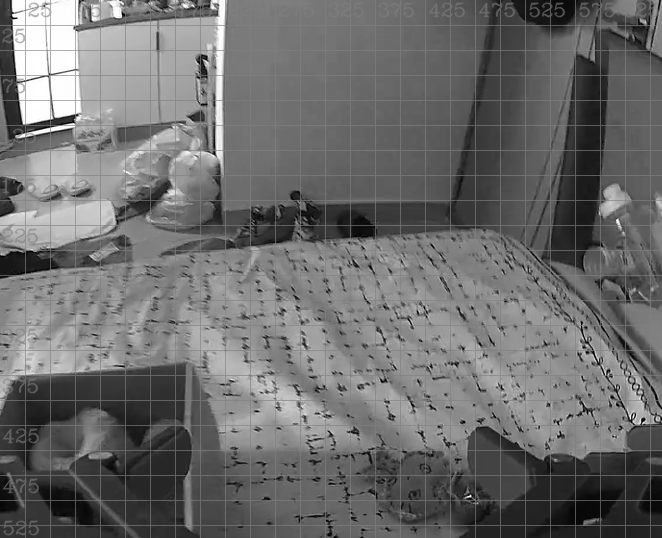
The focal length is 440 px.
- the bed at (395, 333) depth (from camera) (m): 0.498
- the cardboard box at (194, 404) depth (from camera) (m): 0.269
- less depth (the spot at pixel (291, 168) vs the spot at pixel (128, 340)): spot at pixel (128, 340)
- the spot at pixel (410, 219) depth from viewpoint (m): 1.744
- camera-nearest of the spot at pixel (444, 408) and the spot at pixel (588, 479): spot at pixel (588, 479)
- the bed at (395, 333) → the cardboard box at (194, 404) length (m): 0.282
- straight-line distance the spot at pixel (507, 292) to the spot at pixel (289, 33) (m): 1.136
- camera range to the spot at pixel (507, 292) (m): 0.566
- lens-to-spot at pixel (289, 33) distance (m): 1.281
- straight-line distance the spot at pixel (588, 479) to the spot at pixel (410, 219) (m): 1.705
